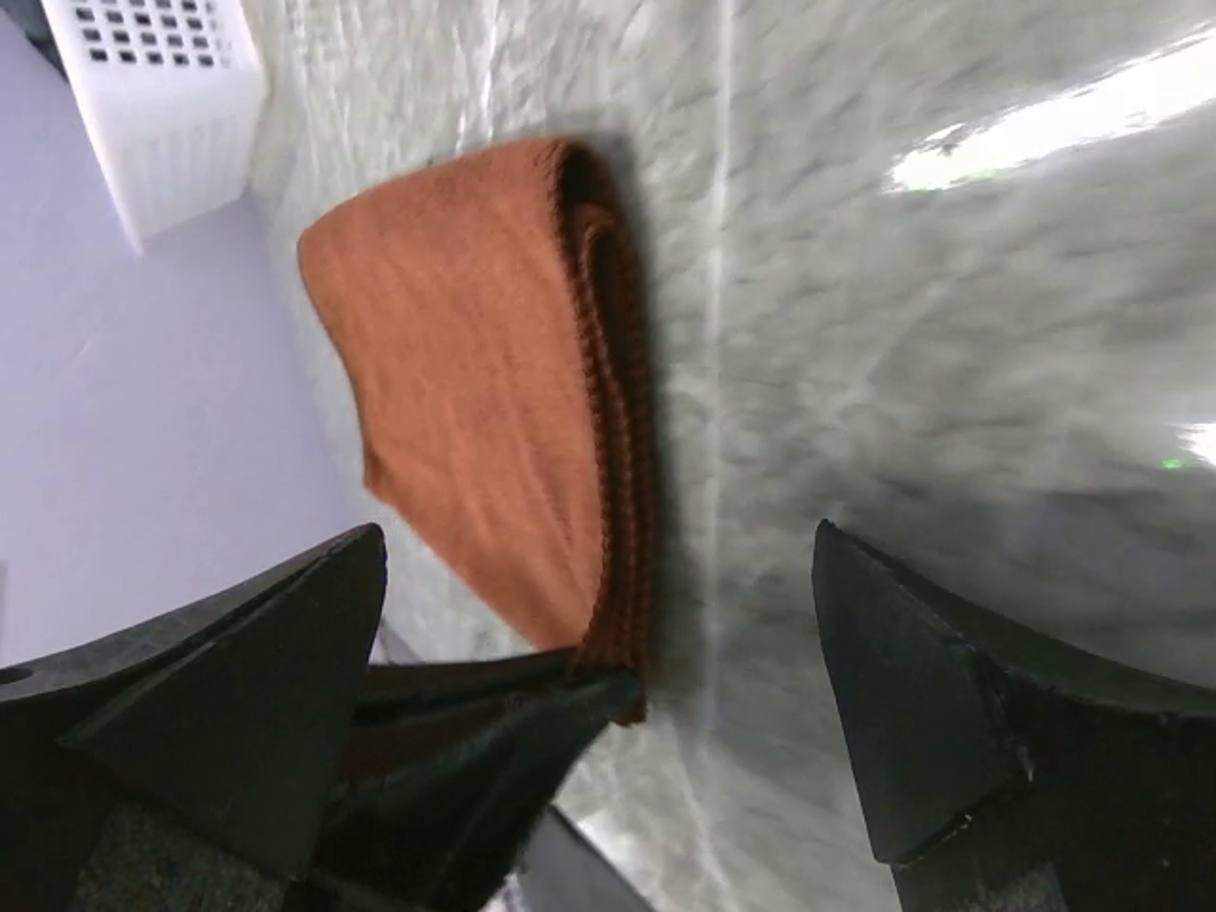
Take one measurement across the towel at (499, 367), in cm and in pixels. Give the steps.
Actual span ≈ 16.2 cm
Edges: (438, 166), (590, 666)
Span in the image = sqrt((590 - 438)^2 + (666 - 166)^2) = 523 px
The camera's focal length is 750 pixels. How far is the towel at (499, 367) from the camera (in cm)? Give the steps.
Distance = focal length * actual span / span in the image = 750 * 16.2 / 523 = 23.2 cm
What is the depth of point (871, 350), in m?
0.127
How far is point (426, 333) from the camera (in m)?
0.292
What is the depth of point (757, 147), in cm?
13.6
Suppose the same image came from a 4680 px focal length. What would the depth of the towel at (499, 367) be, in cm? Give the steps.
Distance = focal length * actual span / span in the image = 4680 * 16.2 / 523 = 145.0 cm
